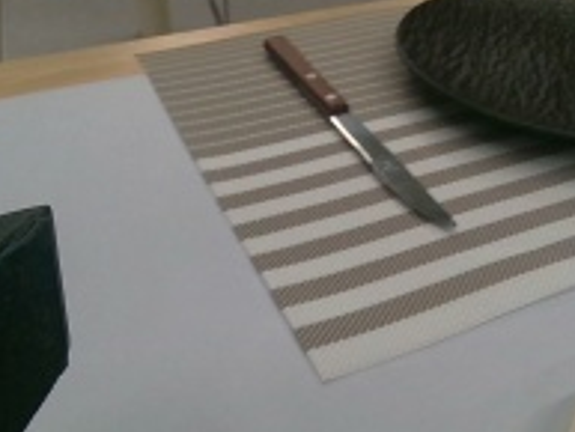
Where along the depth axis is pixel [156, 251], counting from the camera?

28.2 cm

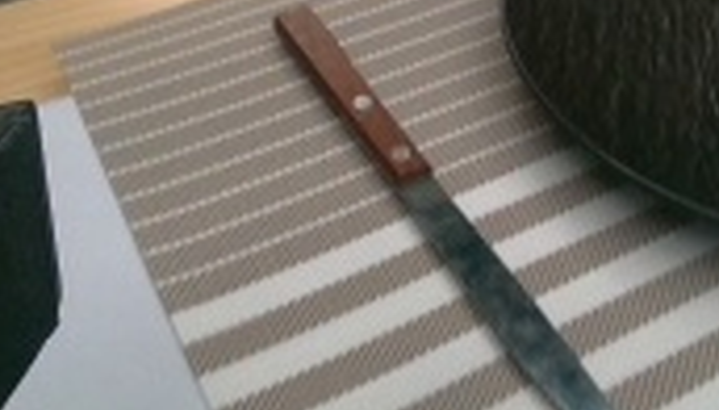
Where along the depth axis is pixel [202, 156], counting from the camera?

31.0 cm

